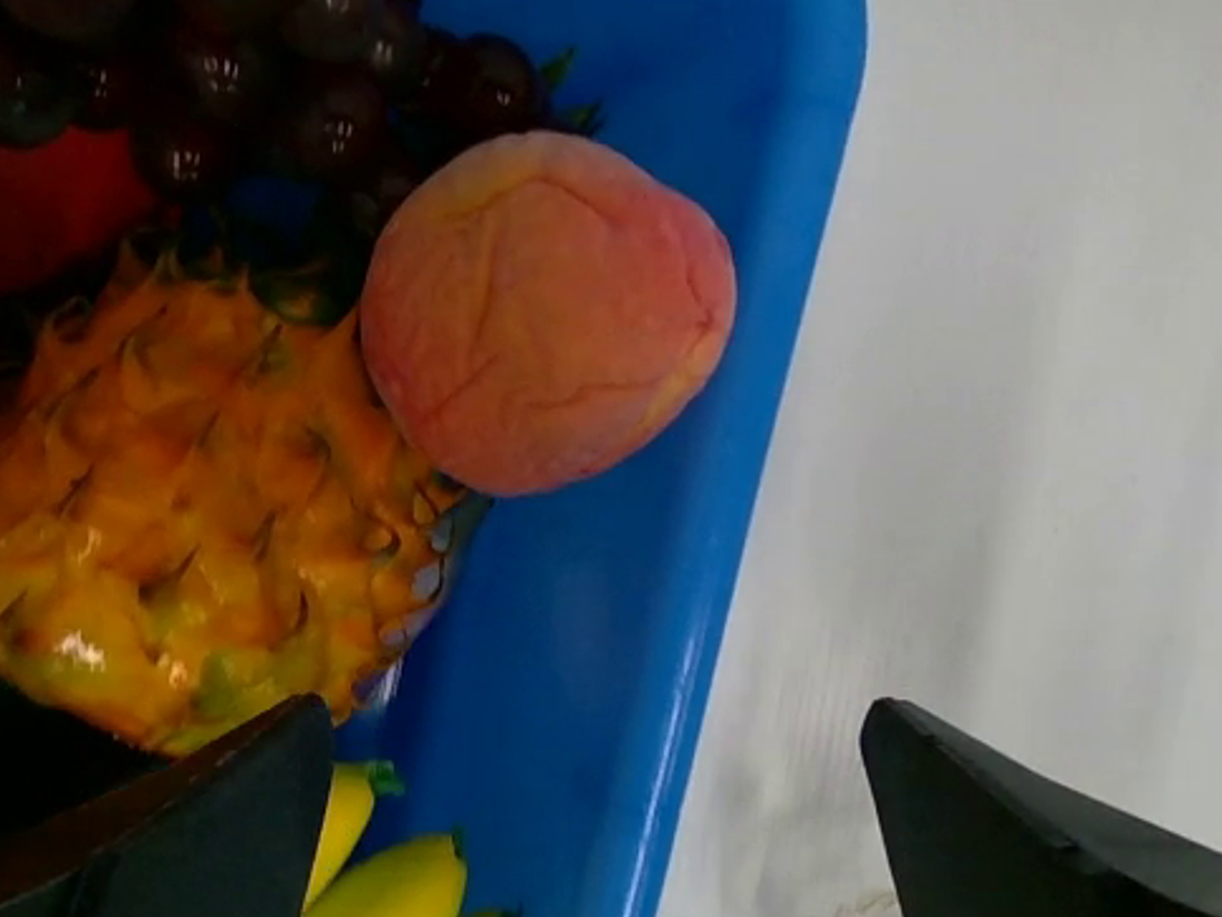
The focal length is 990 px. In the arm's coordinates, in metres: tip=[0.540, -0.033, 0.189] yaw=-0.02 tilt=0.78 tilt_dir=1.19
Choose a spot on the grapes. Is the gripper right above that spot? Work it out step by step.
Grapes: at (286, 59)
Going straight down, the gripper lands at: (427, 581)
Gap right in the image ≈ -0.042 m
Gap up in the image ≈ 0.104 m
Image right, in the arm's axes = (cos(yaw), sin(yaw)) = (cos(-0.02), sin(-0.02)) = (1.000, -0.020)
Image up, in the arm's axes = (-sin(yaw), cos(yaw)) = (0.020, 1.000)
Move = gap right * image right + gap up * image up = -0.042 * (1.000, -0.020) + 0.104 * (0.020, 1.000) = (-0.040, 0.105) m
Target = tip + move = (0.540, -0.033) + (-0.040, 0.105) = (0.500, 0.072) m
Length of the move = sqrt((-0.040)^2 + 0.105^2) = 0.112 m
Lined up (within 0.02 m)? 0.112 >= 0.02, so no
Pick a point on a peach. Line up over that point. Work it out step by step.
Peach: at (546, 309)
Going straight down, the gripper lands at: (427, 581)
Gap right in the image ≈ 0.000 m
Gap up in the image ≈ 0.065 m
Image right, in the arm's axes = (cos(yaw), sin(yaw)) = (cos(-0.02), sin(-0.02)) = (1.000, -0.020)
Image up, in the arm's axes = (-sin(yaw), cos(yaw)) = (0.020, 1.000)
Move = gap right * image right + gap up * image up = 0.000 * (1.000, -0.020) + 0.065 * (0.020, 1.000) = (0.001, 0.065) m
Target = tip + move = (0.540, -0.033) + (0.001, 0.065) = (0.541, 0.032) m
Length of the move = sqrt(0.001^2 + 0.065^2) = 0.065 m
Lined up before the move (within 0.02 m)? 0.065 >= 0.02, so no
